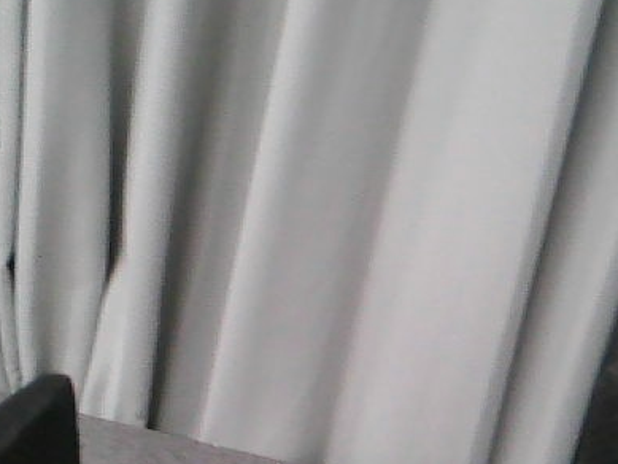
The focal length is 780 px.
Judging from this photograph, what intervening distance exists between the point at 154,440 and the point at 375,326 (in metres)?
0.212

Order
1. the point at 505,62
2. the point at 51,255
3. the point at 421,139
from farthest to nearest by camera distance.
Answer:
1. the point at 51,255
2. the point at 421,139
3. the point at 505,62

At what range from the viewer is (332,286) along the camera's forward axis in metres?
0.643

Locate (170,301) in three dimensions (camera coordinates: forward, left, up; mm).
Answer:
(672, 118, -59)

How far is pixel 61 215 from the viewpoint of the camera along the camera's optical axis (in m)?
0.643

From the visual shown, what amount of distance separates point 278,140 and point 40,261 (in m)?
0.226

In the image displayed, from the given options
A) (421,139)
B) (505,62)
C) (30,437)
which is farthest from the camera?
(421,139)

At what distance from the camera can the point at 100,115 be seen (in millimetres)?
630

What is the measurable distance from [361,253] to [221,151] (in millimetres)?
142

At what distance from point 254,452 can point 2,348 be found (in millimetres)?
234

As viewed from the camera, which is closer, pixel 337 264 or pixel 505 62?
pixel 505 62

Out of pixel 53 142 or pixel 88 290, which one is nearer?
pixel 53 142

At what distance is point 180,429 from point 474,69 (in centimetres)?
39.9

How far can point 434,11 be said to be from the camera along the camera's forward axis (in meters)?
0.578

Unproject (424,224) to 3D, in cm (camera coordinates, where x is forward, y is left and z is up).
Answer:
(62.1, -9.3, 0.6)

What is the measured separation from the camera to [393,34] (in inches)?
23.10

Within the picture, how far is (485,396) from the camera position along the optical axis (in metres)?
0.629

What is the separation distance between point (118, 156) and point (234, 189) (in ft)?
0.344

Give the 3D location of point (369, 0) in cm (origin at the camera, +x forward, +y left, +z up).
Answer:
(57.3, -4.5, 17.2)

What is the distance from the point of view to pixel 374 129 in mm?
607

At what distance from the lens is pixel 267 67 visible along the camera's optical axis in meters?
0.604

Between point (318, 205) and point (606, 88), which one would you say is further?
point (318, 205)

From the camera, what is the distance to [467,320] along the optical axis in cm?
61.8
